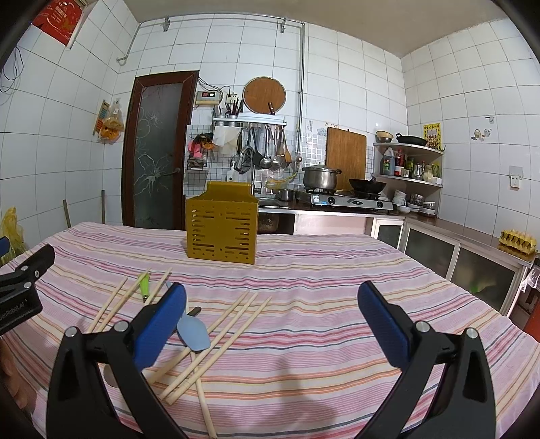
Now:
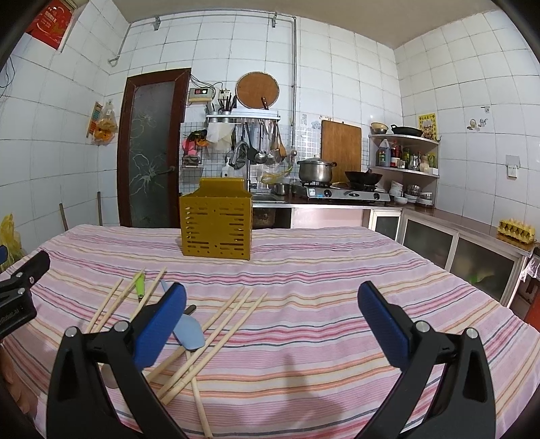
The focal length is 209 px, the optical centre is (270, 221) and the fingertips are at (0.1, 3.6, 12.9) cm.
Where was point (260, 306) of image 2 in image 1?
[265, 310]
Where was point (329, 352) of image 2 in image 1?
[332, 357]
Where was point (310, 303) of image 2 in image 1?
[314, 308]
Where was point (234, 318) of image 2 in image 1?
[239, 322]
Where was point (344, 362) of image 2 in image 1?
[346, 366]
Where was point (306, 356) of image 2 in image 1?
[309, 360]
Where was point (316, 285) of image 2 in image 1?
[320, 291]
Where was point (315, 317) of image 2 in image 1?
[318, 322]
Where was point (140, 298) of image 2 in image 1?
[144, 298]
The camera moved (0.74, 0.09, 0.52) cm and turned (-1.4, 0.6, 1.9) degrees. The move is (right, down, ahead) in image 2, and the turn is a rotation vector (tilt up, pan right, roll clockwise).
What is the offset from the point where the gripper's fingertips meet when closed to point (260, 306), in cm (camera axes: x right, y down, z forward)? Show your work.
Match in image 1: (265, 310)
Lens distortion: small
With the camera's turn undone = (265, 310) rotated by (1.4, -0.6, -1.9) degrees = (266, 304)
Shift in x = 266 - 260 = 6 px, too small to triangulate
Depth ~ 27.4 cm
Right of the camera ~ -1.4 cm
Down from the camera ~ 11.8 cm
From the fingertips = (right, down, depth) - fingertips = (-1.4, 11.8, 27.4) - (0.1, 3.6, 12.9) = (-1.5, 8.2, 14.5) cm
Between the fingers? no
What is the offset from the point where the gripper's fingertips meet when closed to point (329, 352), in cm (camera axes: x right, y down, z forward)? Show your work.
Match in image 1: (332, 357)
Lens distortion: too large to triangulate
Depth ~ 18.6 cm
Right of the camera ~ 6.3 cm
Down from the camera ~ 14.1 cm
From the fingertips = (right, down, depth) - fingertips = (6.3, 14.1, 18.6) - (0.1, 3.6, 12.9) = (6.2, 10.5, 5.7) cm
Between the fingers? no
